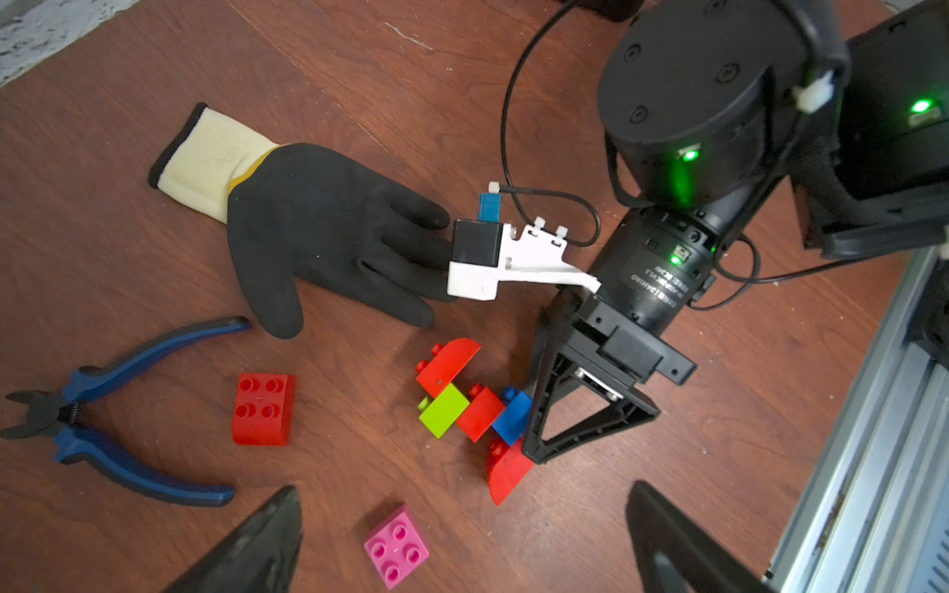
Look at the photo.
> To slide the black glove seen at <324, 221> toward the centre of the photo, which side of it should you push on, left or right? Answer in JSON.
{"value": "left"}
> Which side of the photo, bottom or top, should a crop start from so that the black glove seen at <324, 221> disappears before the blue brick seen at <509, 425>? Answer in JSON.
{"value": "top"}
> In this photo, which edge of the black glove seen at <324, 221> faces toward the blue brick seen at <509, 425>: left or right? Answer in JSON.
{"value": "right"}
